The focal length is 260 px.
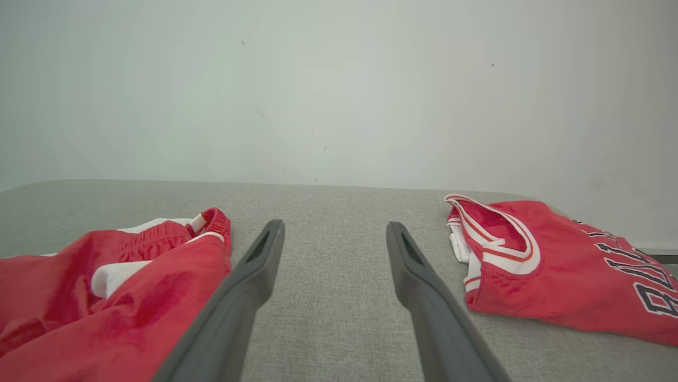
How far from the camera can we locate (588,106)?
1.895 ft

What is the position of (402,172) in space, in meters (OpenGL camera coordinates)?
(0.173, 0.044, -0.696)

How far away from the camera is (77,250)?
22.9cm

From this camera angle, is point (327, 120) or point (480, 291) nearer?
point (480, 291)

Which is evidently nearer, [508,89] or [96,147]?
[508,89]

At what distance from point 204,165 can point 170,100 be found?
18.4 cm

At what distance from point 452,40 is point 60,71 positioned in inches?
38.80

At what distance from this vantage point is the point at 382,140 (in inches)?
26.07

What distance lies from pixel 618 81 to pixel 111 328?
91.5 centimetres

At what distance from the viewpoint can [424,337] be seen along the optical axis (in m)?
0.070

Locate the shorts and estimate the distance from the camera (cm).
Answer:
(106,291), 16.7 cm

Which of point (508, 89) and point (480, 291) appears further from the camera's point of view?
point (508, 89)

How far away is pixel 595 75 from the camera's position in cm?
54.8

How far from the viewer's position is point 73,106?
2.253 feet

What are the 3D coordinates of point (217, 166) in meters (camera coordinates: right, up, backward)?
(-0.337, 0.063, -0.733)

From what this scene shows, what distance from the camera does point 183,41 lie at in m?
0.599

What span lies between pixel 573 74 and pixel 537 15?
6.19 inches

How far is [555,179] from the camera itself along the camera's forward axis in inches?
25.95
